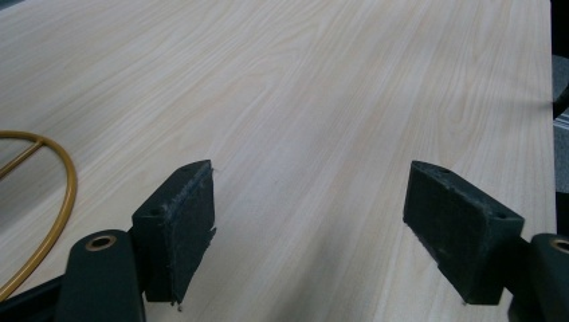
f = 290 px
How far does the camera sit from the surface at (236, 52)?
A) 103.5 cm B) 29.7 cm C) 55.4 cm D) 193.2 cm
B
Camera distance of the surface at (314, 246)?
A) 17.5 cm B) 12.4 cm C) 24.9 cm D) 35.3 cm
A
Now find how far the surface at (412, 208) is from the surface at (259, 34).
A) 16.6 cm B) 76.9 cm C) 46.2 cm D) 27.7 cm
D
